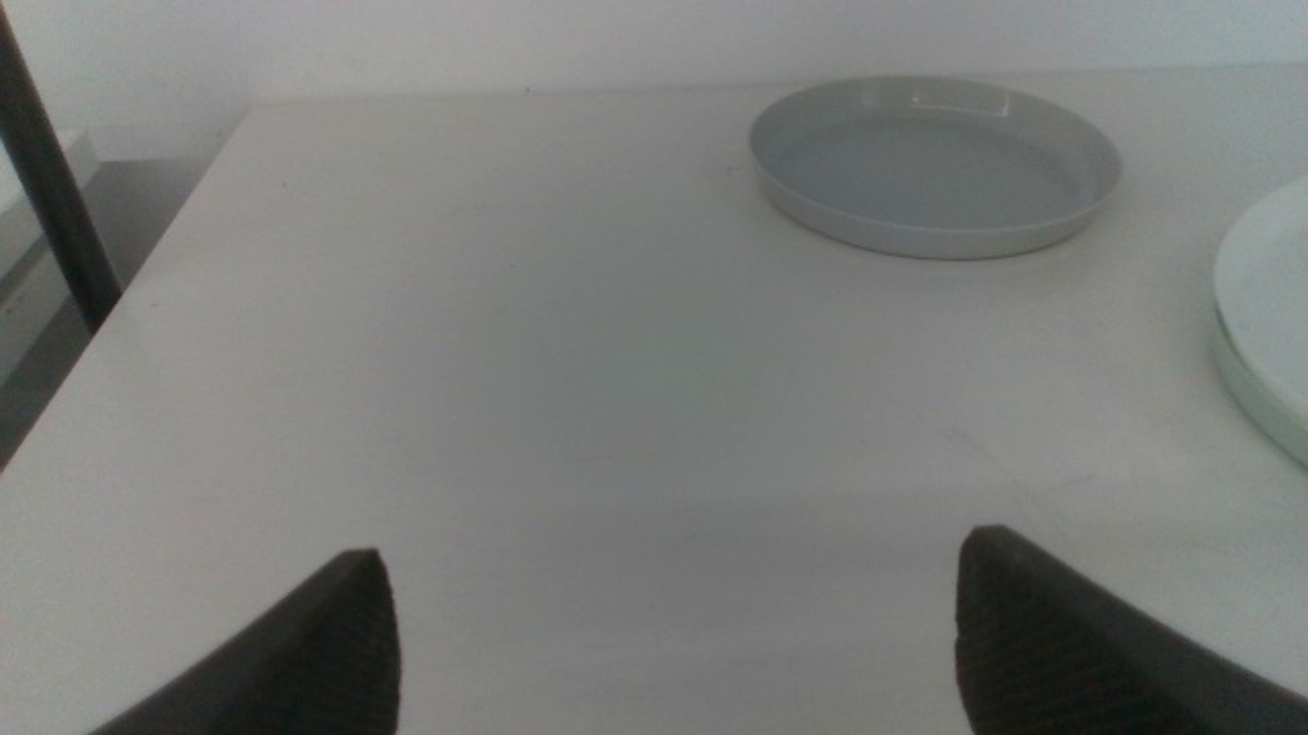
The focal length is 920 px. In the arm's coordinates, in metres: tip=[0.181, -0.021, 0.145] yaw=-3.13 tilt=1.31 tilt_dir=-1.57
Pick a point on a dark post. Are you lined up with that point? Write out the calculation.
Dark post: pixel (25, 123)
Spot straight below the gripper: below the picture
Error right in the picture ≈ -0.244 m
Error up in the picture ≈ 0.269 m
Picture right, in the arm's axes = (cos(yaw), sin(yaw)) = (cos(-3.13), sin(-3.13)) = (-1.000, -0.012)
Picture up, in the arm's axes = (-sin(yaw), cos(yaw)) = (0.012, -1.000)
Move = error right × picture right + error up × picture up = -0.244 × (-1.000, -0.012) + 0.269 × (0.012, -1.000) = (0.247, -0.266) m
Goal = tip + move = (0.181, -0.021) + (0.247, -0.266) = (0.428, -0.287) m
Length of the move = √(0.247² + (-0.266)²) = 0.363 m
Lined up (within 0.02 m)? 0.363 ≥ 0.02, so no
